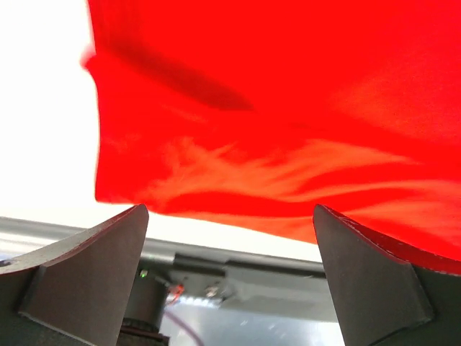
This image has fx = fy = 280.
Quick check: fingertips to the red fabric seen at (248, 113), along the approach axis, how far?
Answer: 7.0 centimetres
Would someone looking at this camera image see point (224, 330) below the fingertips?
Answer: yes
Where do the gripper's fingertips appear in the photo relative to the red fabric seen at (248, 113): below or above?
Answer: below
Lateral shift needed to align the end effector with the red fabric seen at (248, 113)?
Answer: 1.3 centimetres to the right
